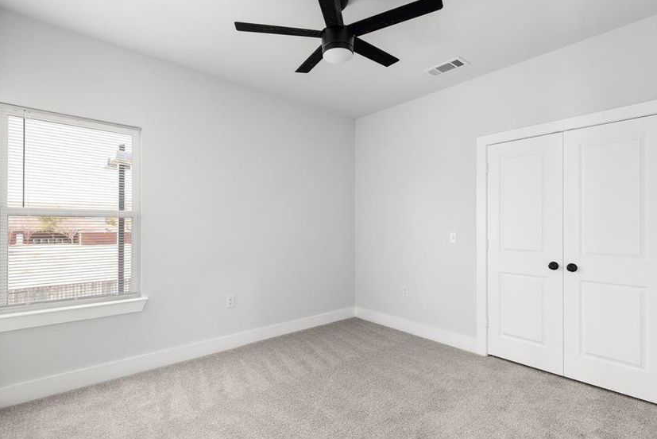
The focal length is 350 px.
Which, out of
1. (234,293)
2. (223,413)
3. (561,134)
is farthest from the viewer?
(234,293)

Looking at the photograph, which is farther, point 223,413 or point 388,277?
point 388,277

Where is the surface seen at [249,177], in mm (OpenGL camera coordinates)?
(-840, 443, -3713)

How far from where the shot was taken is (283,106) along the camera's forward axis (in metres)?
4.02

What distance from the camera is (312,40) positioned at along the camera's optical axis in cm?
277

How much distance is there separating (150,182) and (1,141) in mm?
978

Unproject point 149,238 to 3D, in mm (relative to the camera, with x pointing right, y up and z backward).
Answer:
(-1563, -172, -3035)

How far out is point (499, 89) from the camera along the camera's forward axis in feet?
10.8

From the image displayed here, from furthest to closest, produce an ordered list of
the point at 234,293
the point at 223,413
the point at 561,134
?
the point at 234,293, the point at 561,134, the point at 223,413

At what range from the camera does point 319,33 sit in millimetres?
2146

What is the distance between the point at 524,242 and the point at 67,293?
3.83 meters

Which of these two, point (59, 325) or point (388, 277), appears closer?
point (59, 325)

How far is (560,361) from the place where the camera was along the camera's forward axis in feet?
9.44

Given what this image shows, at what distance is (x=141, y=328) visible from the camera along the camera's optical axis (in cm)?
299

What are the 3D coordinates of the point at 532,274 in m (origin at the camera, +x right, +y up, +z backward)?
(1.80, -0.49, -3.07)

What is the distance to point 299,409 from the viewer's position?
7.77 feet

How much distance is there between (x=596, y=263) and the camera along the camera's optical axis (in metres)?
2.71

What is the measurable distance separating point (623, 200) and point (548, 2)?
150 cm

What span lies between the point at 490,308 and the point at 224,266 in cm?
265

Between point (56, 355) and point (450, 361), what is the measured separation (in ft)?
10.6

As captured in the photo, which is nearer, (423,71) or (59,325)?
(59,325)

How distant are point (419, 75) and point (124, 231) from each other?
10.0 ft

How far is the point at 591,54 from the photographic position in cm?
274
